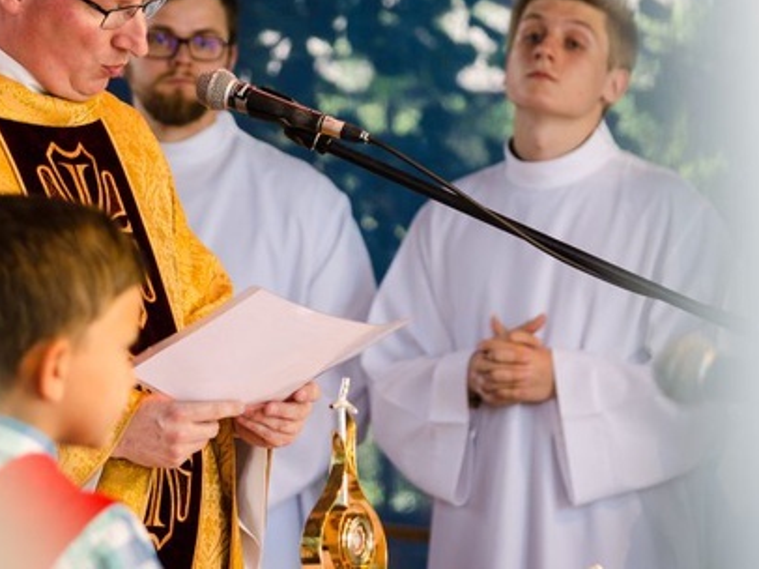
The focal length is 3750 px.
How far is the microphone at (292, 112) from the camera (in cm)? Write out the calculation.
Opposite edges: (204, 74), (365, 143)
Physical span across the line of sight: about 24.7 cm
Span in pixels = sqrt((365 - 204)^2 + (143 - 74)^2) = 175 px
Depth = focal length * physical span / span in pixels = 3750 * 24.7 / 175 = 529.3 cm
